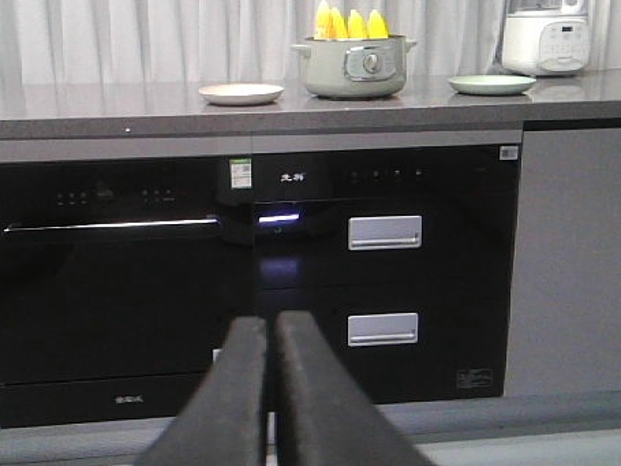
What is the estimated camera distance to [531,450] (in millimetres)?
1727

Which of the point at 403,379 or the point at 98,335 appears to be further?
the point at 403,379

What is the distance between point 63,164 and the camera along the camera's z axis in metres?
1.37

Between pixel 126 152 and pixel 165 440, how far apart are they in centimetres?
136.5

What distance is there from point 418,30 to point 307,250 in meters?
0.86

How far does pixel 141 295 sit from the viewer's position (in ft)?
4.85

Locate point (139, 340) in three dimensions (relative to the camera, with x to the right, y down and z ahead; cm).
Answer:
(-38.1, 24.1, 151.5)

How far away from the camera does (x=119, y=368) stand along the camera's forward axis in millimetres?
1528

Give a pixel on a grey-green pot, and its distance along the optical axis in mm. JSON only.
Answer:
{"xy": [354, 67], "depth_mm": 1474}

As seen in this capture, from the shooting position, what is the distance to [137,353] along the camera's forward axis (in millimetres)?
1523

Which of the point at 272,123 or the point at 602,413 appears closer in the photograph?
the point at 272,123

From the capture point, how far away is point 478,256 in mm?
1573

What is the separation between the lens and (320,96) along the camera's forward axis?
159.1cm

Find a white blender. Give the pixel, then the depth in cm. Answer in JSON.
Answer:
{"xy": [549, 11], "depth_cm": 187.4}

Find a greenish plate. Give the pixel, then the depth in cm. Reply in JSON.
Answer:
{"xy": [493, 86], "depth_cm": 155.7}

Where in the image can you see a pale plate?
[240,94]

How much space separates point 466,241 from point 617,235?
0.34 metres

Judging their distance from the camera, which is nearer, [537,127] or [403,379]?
[537,127]

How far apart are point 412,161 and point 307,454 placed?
4.688 feet

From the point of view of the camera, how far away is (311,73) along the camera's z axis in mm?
1539

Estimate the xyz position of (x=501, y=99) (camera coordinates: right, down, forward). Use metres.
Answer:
(0.419, -0.296, 1.509)
